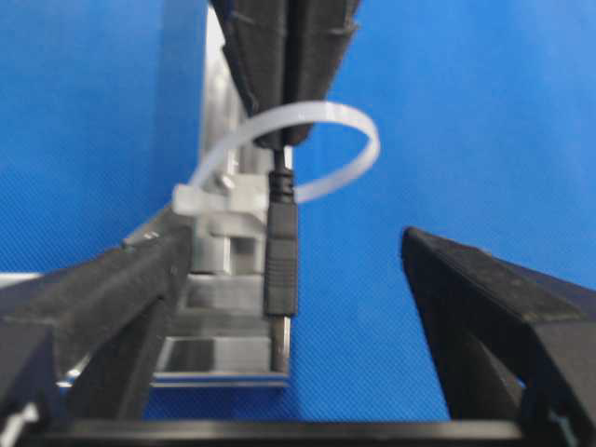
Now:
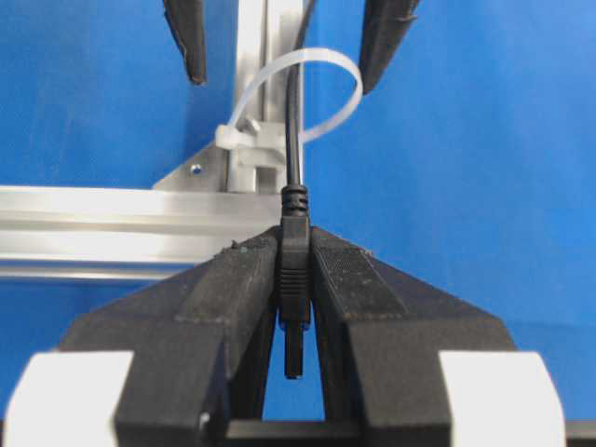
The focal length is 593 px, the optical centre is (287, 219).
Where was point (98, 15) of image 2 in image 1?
[37, 28]
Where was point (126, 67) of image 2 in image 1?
[71, 95]
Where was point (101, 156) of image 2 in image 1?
[39, 214]
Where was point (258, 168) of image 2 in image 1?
[232, 238]
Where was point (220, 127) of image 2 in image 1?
[179, 187]
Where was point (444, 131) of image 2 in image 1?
[469, 167]
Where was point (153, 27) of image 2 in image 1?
[105, 42]
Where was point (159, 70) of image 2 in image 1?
[113, 97]
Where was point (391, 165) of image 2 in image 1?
[404, 214]
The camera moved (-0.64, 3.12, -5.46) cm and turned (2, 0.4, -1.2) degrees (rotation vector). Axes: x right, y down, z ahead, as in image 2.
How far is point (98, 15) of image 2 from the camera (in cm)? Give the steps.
In image 1: (37, 28)
Lens distortion: small
Corrected for the turn = (37, 28) rotated by (-2, -0.4, 1.2) degrees = (39, 45)
Shift in x = 39 − 98 = -59 px
Pixels from centre = 39 − 287 = -248 px
Depth = (focal length × move right − pixels from centre × move ahead) ÷ shift = (593 × (-0.64) − (-248) × (-5.46)) ÷ (-59) = (-379.52 − 1354.08) ÷ (-59) = -1733.6 ÷ (-59) = 29.4 cm
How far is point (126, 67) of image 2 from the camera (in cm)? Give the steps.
In image 1: (71, 95)
Lens distortion: small
Corrected for the turn = (71, 95) rotated by (-2, -0.4, 1.2) degrees = (70, 112)
Shift in x = 70 − 126 = -56 px
Pixels from centre = 70 − 287 = -217 px
Depth = (focal length × move right − pixels from centre × move ahead) ÷ shift = (593 × (-0.64) − (-217) × (-5.46)) ÷ (-56) = (-379.52 − 1184.82) ÷ (-56) = -1564.34 ÷ (-56) = 27.9 cm
